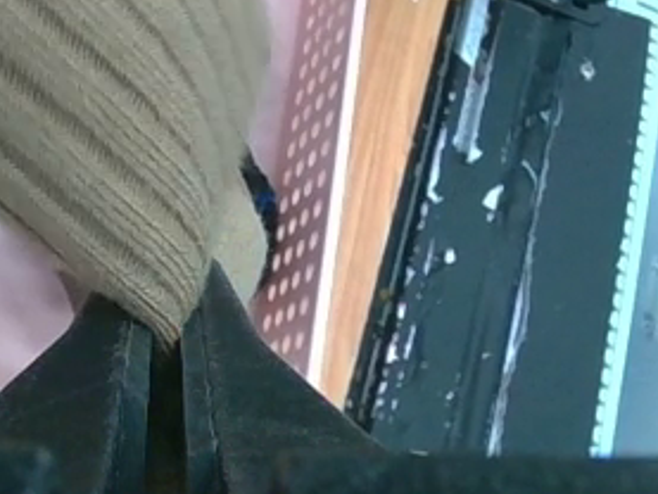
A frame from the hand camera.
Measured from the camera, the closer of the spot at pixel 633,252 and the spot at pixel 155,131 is the spot at pixel 155,131.
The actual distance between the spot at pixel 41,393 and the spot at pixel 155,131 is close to 3.4 cm.
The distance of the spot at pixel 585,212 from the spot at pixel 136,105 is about 51.7 cm.
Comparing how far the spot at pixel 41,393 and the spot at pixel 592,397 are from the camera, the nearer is the spot at pixel 41,393.
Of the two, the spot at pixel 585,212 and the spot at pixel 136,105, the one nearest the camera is the spot at pixel 136,105.
